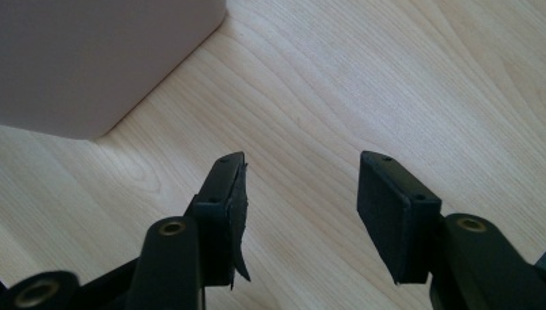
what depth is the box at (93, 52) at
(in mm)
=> 142
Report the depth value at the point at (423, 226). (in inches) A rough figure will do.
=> 3
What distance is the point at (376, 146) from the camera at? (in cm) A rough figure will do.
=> 20
